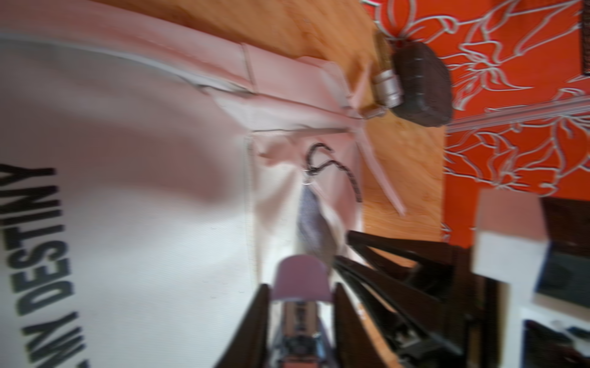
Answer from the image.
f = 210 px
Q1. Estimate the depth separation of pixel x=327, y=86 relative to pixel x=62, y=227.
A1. Roughly 6 in.

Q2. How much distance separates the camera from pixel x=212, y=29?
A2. Roughly 8 in.

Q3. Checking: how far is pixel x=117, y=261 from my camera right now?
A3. Roughly 5 in.

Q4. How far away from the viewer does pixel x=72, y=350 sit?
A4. Roughly 4 in.

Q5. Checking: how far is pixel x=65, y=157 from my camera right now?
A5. Roughly 4 in.

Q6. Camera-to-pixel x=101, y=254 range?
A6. Roughly 5 in.

